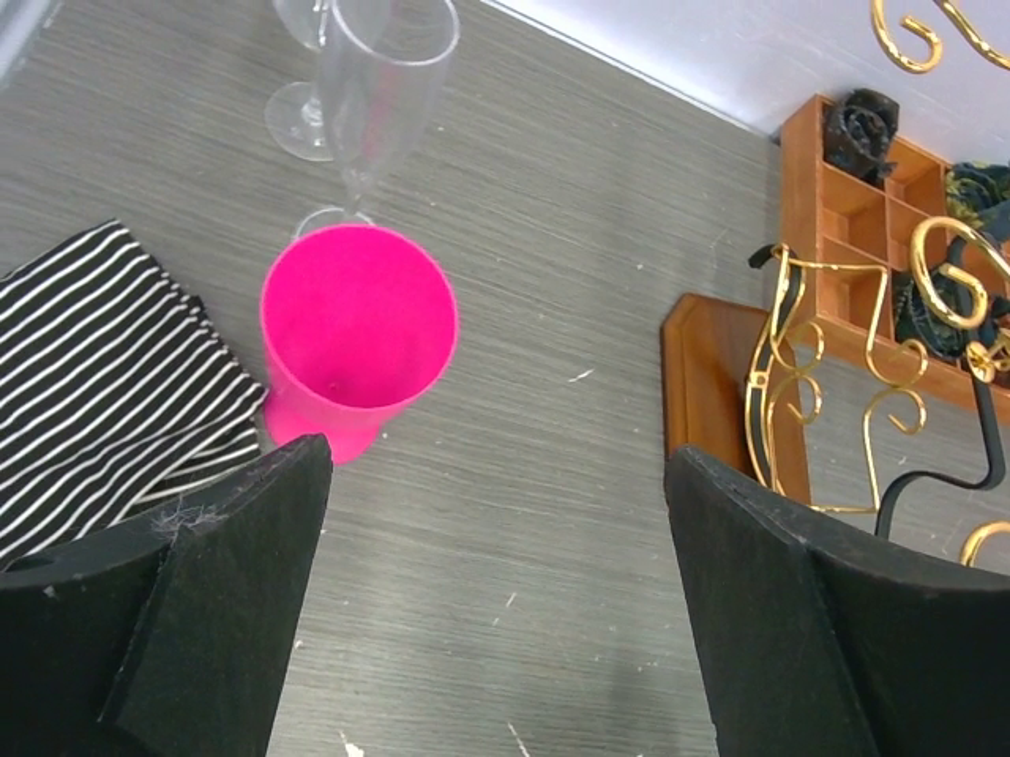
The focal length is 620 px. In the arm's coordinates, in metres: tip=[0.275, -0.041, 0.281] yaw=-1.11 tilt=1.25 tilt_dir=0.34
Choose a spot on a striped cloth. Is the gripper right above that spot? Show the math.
Striped cloth: pixel (128, 402)
Where the gripper would land: (351, 545)
Gap right in the picture ≈ -0.134 m
Gap up in the picture ≈ 0.073 m
Picture right, in the arm's axes = (cos(yaw), sin(yaw)) = (cos(-1.11), sin(-1.11)) = (0.445, -0.896)
Picture up, in the arm's axes = (-sin(yaw), cos(yaw)) = (0.896, 0.445)
Move = gap right × picture right + gap up × picture up = -0.134 × (0.445, -0.896) + 0.073 × (0.896, 0.445) = (0.006, 0.153) m
Target = tip + move = (0.275, -0.041) + (0.006, 0.153) = (0.281, 0.112) m
Distance to move = √(0.006² + 0.153²) = 0.153 m
Lined up (within 0.02 m)? 0.153 ≥ 0.02, so no
